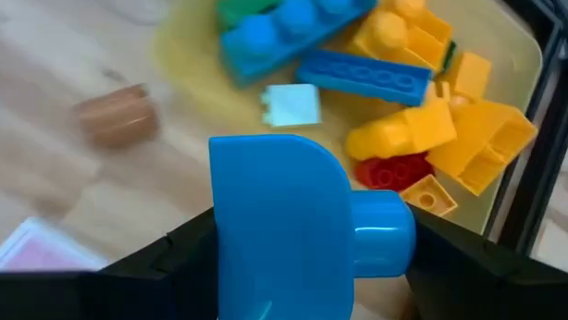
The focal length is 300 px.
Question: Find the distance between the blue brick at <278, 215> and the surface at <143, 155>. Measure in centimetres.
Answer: Roughly 17.4 centimetres

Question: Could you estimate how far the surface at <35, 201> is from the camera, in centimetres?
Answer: Roughly 20.0 centimetres

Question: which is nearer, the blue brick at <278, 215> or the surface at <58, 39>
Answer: The blue brick at <278, 215>

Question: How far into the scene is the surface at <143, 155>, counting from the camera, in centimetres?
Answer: Roughly 22.0 centimetres

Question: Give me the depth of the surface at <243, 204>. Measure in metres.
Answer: Roughly 0.080 metres

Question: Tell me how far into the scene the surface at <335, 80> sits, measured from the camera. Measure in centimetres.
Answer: Roughly 22.9 centimetres

